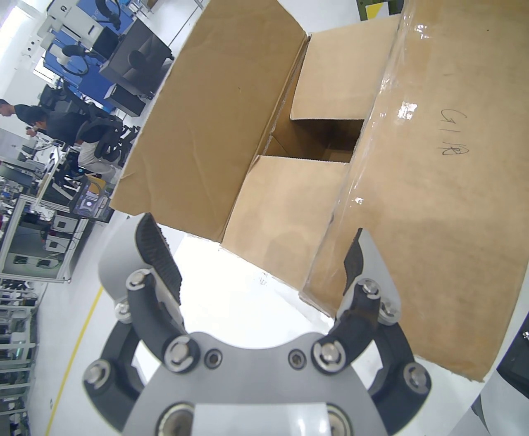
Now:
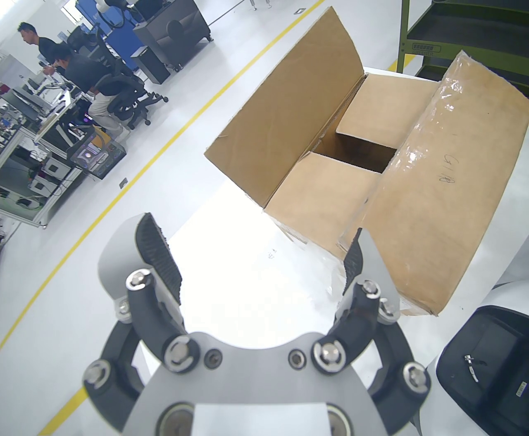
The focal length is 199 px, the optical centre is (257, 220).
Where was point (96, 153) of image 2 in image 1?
[96, 200]
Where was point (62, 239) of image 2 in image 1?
[86, 289]
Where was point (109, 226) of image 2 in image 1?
hidden
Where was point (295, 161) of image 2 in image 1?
[245, 173]
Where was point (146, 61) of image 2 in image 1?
[119, 98]
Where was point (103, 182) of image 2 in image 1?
[110, 225]
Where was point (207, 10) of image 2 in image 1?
[165, 30]
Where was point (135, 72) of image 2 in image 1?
[113, 112]
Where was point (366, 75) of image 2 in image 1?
[309, 36]
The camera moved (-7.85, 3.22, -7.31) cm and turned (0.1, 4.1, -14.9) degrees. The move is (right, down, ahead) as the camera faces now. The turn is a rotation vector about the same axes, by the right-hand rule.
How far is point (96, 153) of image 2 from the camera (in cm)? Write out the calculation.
Match in image 1: (96, 200)
Lens distortion: too large to triangulate
Depth by eye: about 235.2 cm
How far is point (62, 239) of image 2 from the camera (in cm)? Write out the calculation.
Match in image 1: (86, 289)
Lens distortion: too large to triangulate
Depth by eye: about 225.8 cm
